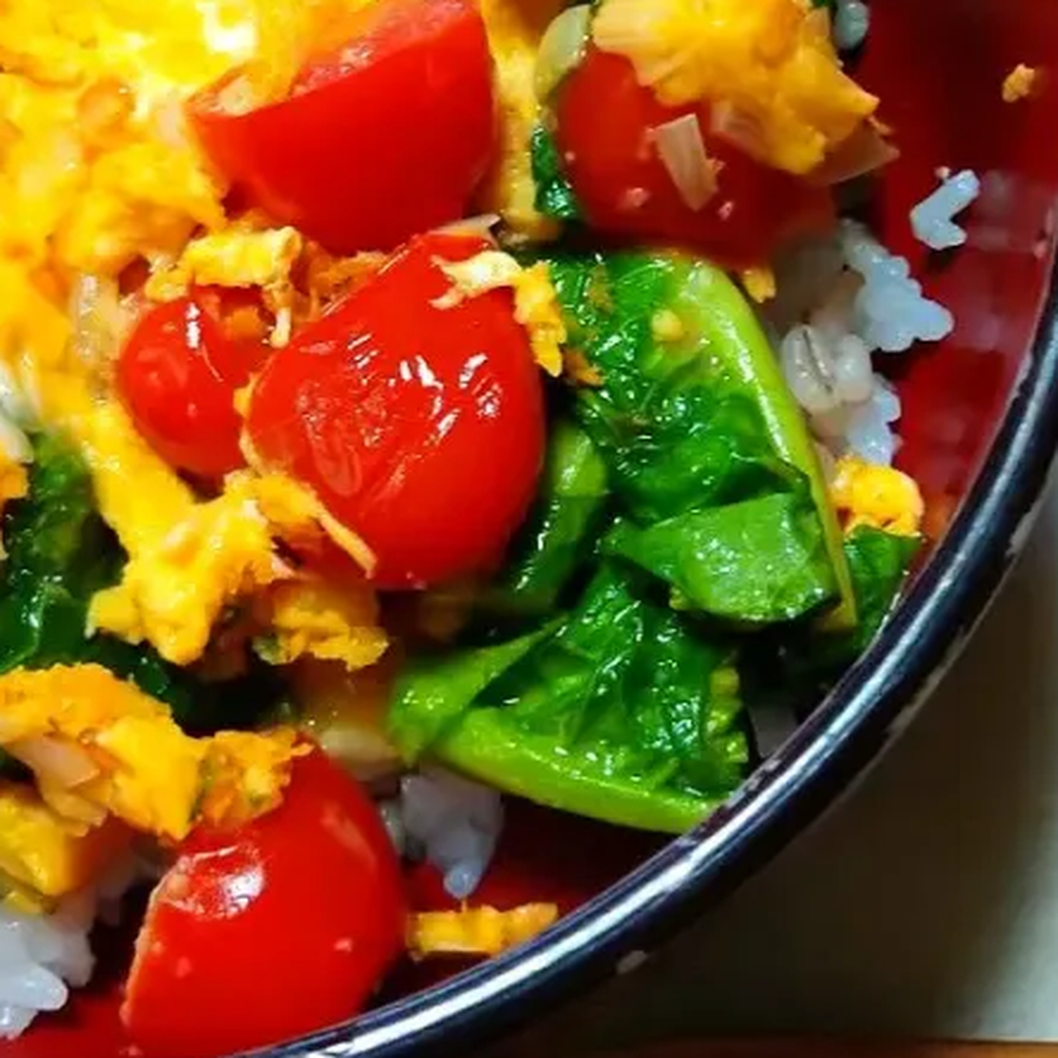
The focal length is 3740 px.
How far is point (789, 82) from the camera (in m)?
0.34
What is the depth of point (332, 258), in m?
0.34
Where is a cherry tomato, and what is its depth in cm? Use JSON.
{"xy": [411, 415], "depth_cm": 32.2}
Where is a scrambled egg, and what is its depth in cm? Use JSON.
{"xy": [96, 44], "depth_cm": 35.0}
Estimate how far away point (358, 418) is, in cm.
32.3
